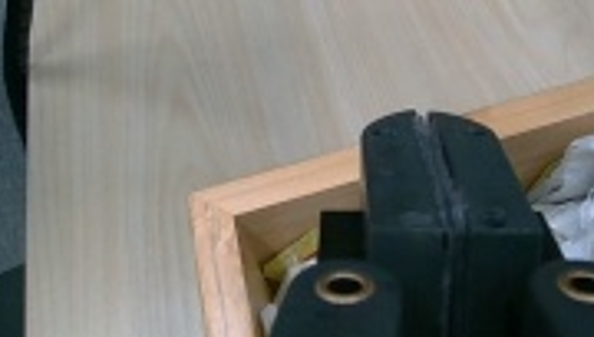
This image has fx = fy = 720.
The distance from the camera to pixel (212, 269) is 7.6 inches.
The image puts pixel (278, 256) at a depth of 8.7 inches.
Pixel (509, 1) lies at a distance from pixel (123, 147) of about 7.4 inches.
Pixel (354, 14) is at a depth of 13.3 inches.
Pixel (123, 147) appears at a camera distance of 12.5 inches.
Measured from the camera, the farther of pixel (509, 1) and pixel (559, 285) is pixel (509, 1).
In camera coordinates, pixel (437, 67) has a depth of 12.2 inches.
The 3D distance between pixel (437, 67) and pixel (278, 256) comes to 5.2 inches.
